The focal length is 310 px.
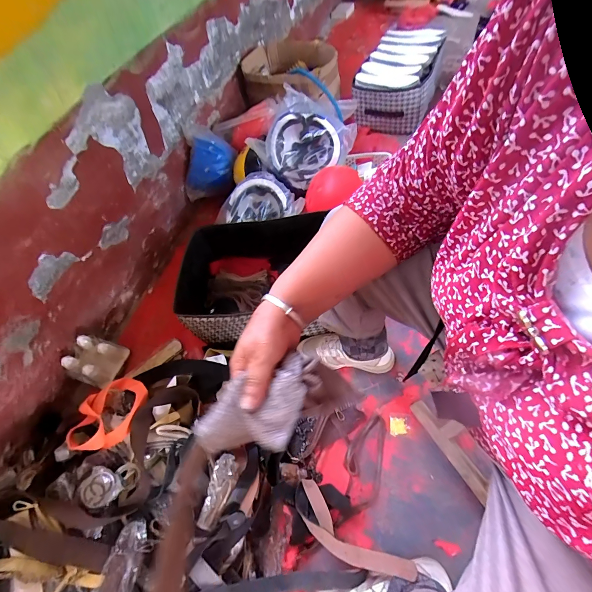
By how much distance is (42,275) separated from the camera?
76.5cm

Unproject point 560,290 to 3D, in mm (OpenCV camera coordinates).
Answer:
(169, -4, 201)

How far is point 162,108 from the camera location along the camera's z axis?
1.039 meters

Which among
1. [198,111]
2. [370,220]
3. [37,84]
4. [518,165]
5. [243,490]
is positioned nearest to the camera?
[518,165]

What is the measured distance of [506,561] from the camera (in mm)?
292

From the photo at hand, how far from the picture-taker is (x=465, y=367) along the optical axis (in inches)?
11.29

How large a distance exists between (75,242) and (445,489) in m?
1.076

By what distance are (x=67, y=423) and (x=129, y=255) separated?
493 millimetres

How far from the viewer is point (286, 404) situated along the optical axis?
309mm

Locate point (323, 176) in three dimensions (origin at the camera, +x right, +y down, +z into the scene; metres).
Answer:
(0.086, -0.373, 0.976)

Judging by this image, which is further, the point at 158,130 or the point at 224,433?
the point at 158,130

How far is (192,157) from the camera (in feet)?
3.612

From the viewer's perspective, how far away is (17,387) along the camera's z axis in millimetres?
746

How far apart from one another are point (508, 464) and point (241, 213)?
95.0cm

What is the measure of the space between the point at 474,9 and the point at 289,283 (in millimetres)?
2395

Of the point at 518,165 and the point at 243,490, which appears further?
the point at 243,490

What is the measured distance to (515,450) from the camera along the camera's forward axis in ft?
0.754

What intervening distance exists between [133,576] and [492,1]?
2864 mm

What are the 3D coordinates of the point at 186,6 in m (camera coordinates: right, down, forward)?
(-0.362, -0.956, 1.037)

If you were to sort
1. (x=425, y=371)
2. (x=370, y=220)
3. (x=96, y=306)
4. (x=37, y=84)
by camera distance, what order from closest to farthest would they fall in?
1. (x=370, y=220)
2. (x=425, y=371)
3. (x=37, y=84)
4. (x=96, y=306)

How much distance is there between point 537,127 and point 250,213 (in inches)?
36.82

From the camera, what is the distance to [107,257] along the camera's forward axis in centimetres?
93.6
